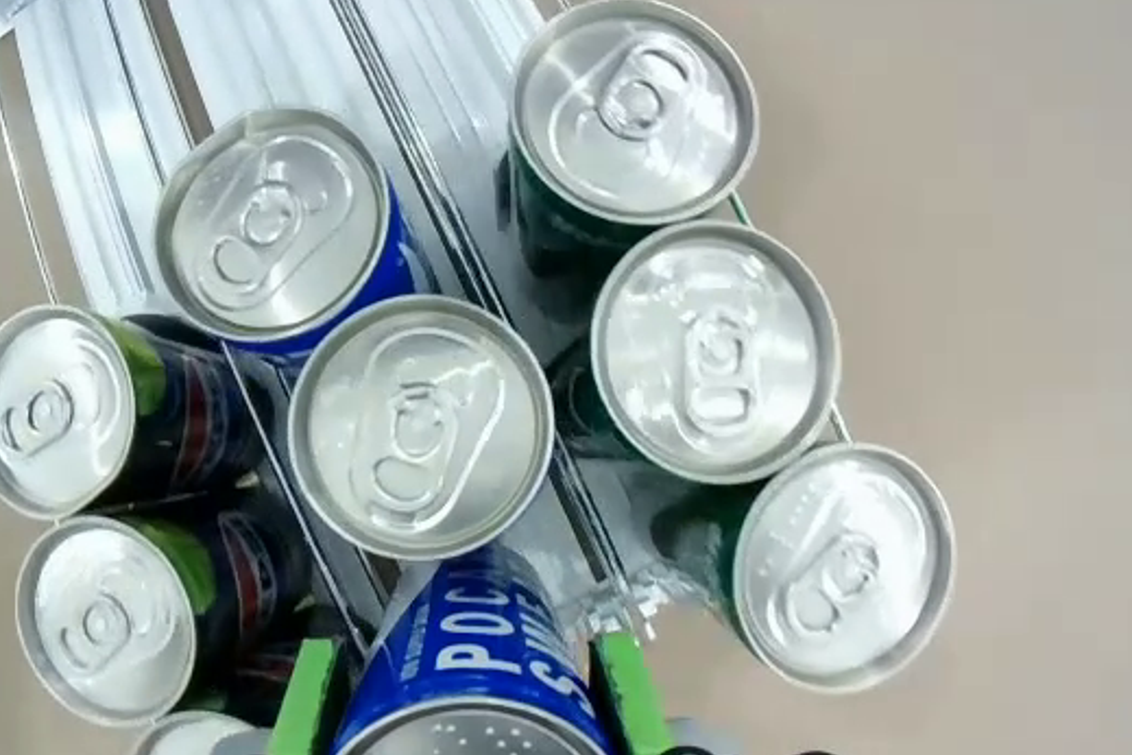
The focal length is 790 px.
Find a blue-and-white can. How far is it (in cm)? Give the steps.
Position in the image: (282, 236)
Edges: (173, 296), (385, 174)
Apparent size = √((385 − 173)² + (296 − 174)²) = 245 px
True size ≈ 5.1 cm
Depth = focal length × true size ÷ apparent size = 790 × 5.1 ÷ 245 = 16.4 cm
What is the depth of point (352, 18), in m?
0.289
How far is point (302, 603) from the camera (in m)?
0.271
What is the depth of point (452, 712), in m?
0.107
